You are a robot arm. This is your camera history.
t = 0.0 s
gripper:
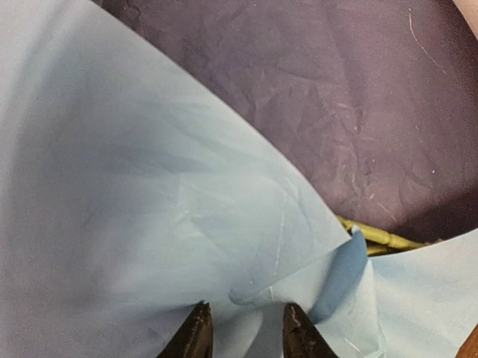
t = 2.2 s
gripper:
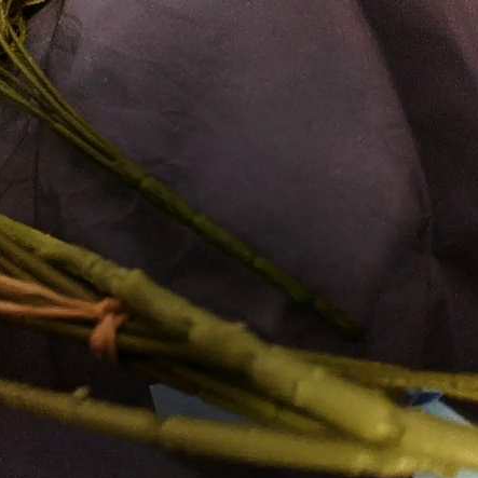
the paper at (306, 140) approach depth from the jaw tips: 5 centimetres
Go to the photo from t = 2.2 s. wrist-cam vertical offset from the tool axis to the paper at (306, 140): Up: 8 centimetres
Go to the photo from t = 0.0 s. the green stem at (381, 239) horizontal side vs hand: Right
